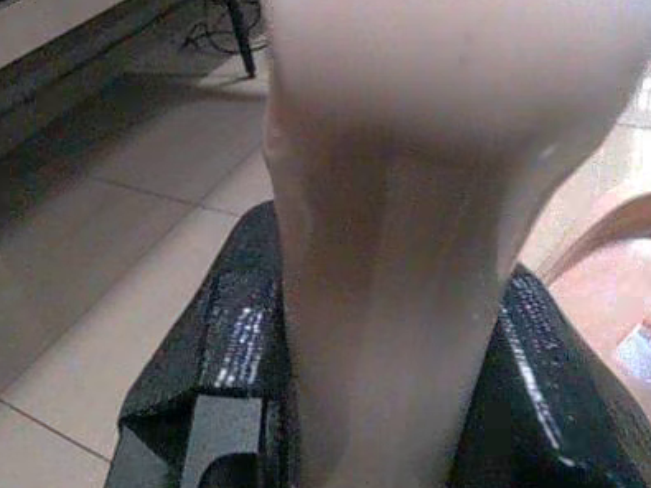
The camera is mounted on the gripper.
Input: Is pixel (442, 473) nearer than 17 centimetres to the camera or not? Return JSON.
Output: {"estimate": true}
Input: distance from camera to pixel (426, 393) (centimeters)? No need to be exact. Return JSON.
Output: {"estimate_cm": 6}
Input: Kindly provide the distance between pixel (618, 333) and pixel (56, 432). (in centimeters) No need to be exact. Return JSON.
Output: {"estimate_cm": 75}
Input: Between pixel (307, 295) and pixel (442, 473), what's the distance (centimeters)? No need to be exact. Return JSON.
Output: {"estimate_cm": 3}
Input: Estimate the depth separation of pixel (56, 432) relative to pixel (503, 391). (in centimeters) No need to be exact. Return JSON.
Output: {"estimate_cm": 90}
